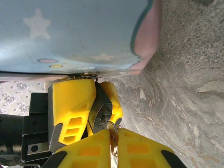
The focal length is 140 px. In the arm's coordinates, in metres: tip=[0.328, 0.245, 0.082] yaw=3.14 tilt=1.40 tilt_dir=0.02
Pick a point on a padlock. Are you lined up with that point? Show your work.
Padlock: at (101, 111)
Where the gripper would land if it went straight down: (198, 122)
Offset right in the picture ≈ -0.009 m
Offset up in the picture ≈ 0.014 m
Picture right, in the arm's axes = (cos(yaw), sin(yaw)) = (cos(3.14), sin(3.14)) = (-1.000, 0.002)
Picture up, in the arm's axes = (-sin(yaw), cos(yaw)) = (-0.002, -1.000)
Move = offset right · picture right + offset up · picture up = -0.009 · (-1.000, 0.002) + 0.014 · (-0.002, -1.000) = (0.009, -0.014) m
Target = tip + move = (0.328, 0.245) + (0.009, -0.014) = (0.337, 0.231) m
Distance to move = √(0.009² + (-0.014)²) = 0.017 m
Lined up (within 0.02 m)? 0.017 < 0.02, so yes
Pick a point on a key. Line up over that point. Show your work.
Key: at (112, 127)
Where the gripper would land if it went straight down: (198, 122)
Offset right in the picture ≈ 0.003 m
Offset up in the picture ≈ 0.010 m (measured parallel to the ground, though from here the point appears below the landing spot)
Picture right, in the arm's axes = (cos(yaw), sin(yaw)) = (cos(3.14), sin(3.14)) = (-1.000, 0.002)
Picture up, in the arm's axes = (-sin(yaw), cos(yaw)) = (-0.002, -1.000)
Move = offset right · picture right + offset up · picture up = 0.003 · (-1.000, 0.002) + 0.010 · (-0.002, -1.000) = (-0.003, -0.010) m
Target = tip + move = (0.328, 0.245) + (-0.003, -0.010) = (0.325, 0.235) m
Distance to move = √((-0.003)² + (-0.010)²) = 0.010 m
Lined up before the move (within 0.02 m)? 0.010 < 0.02, so yes
